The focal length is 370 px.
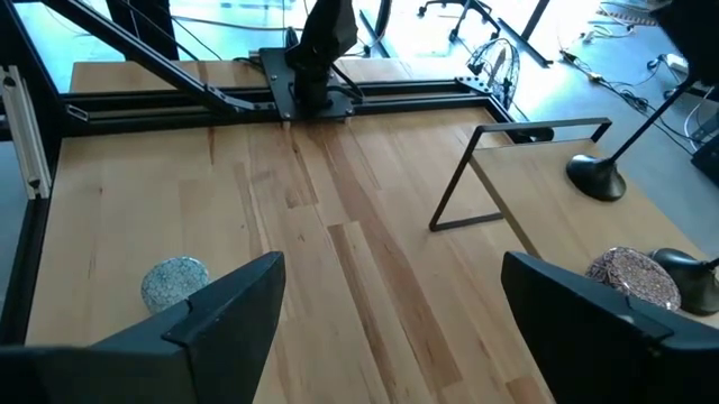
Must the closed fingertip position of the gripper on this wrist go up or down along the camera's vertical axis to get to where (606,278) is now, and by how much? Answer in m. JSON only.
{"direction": "down", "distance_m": 0.042}

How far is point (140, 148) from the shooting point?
1.671ft

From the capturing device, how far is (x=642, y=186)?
2.215 meters

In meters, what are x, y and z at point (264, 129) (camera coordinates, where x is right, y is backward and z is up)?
(-0.163, -0.582, 0.117)

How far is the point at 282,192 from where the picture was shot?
0.508 m

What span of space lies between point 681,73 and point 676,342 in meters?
4.398

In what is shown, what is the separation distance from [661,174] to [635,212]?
253.7 centimetres

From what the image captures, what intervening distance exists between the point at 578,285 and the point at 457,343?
37.2 cm

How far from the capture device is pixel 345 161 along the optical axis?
0.574 m

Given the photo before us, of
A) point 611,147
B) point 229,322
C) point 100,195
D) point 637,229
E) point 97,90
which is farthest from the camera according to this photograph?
point 611,147

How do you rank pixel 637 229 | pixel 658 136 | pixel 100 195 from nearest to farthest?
pixel 637 229
pixel 100 195
pixel 658 136

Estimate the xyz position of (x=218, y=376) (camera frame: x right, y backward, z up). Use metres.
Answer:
(-0.028, -0.068, -0.033)

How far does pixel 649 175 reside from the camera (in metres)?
2.311

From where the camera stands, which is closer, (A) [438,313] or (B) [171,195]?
(A) [438,313]

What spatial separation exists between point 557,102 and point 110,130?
2.858 meters

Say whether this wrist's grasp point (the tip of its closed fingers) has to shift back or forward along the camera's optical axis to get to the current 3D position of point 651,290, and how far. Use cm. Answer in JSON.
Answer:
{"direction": "forward", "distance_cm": 17.2}

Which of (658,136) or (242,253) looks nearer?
(242,253)

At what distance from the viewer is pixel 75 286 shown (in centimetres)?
37.6

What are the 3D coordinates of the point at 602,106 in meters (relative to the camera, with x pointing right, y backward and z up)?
(1.812, -2.771, 0.743)

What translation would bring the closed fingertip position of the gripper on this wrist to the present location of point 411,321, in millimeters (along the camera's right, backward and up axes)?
(42, -316, -121)

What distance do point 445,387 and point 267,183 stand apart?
13.43 inches

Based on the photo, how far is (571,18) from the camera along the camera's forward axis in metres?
3.767

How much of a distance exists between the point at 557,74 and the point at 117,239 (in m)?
3.318

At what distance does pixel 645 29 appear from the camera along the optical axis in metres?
4.028

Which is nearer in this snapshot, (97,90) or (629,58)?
(97,90)

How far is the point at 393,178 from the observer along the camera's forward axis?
56.9cm

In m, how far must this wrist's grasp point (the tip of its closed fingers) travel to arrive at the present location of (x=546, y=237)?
0.293
